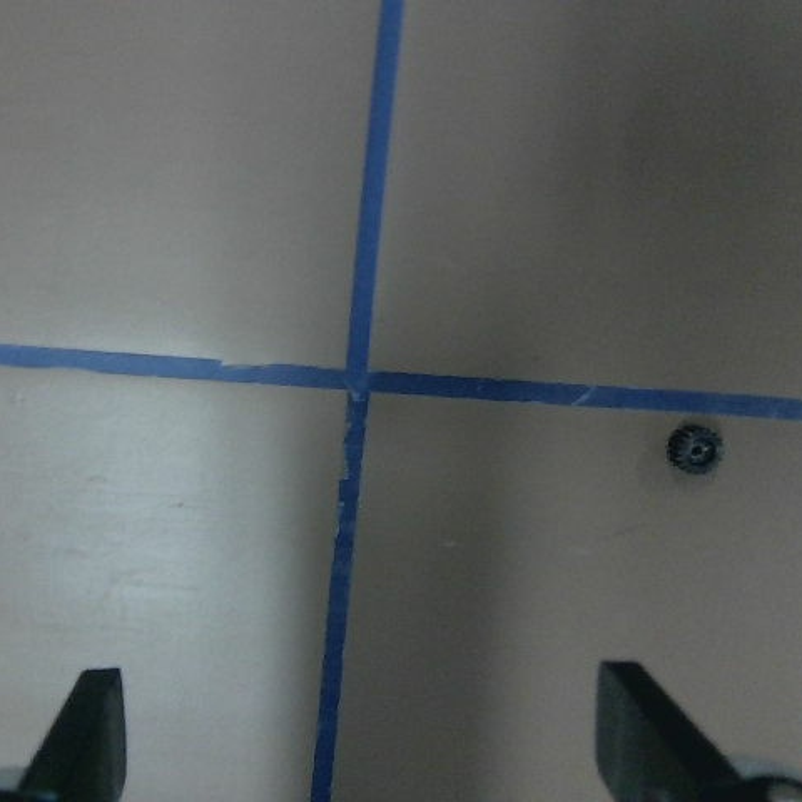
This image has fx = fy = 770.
the small black bearing gear lateral side: Right.
fingertips to the small black bearing gear along approach axis: 0.196 m.
